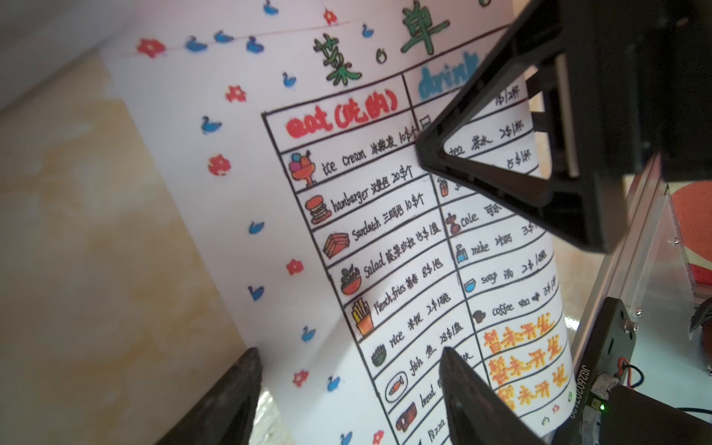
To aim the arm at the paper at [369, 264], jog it 0.9 cm right and 1.4 cm up.
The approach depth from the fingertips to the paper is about 3.6 cm.
